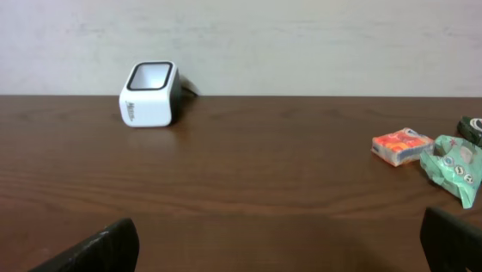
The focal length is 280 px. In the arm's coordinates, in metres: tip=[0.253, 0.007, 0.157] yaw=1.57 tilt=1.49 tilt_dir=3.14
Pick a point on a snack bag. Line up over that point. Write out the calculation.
Snack bag: pixel (455, 169)
Spot straight below the gripper: below the image
Offset right in the image ≈ 0.223 m
Offset up in the image ≈ 0.214 m
Image right, in the arm's axes = (cos(yaw), sin(yaw)) = (cos(1.57), sin(1.57)) = (0.001, 1.000)
Image up, in the arm's axes = (-sin(yaw), cos(yaw)) = (-1.000, 0.001)
Move = offset right × image right + offset up × image up = 0.223 × (0.001, 1.000) + 0.214 × (-1.000, 0.001) = (-0.214, 0.223) m
New position = tip + move = (0.253, 0.007) + (-0.214, 0.223) = (0.039, 0.230) m
Length of the move = √((-0.214)² + 0.223²) = 0.309 m
Lined up already (within 0.02 m)? 0.309 ≥ 0.02, so no
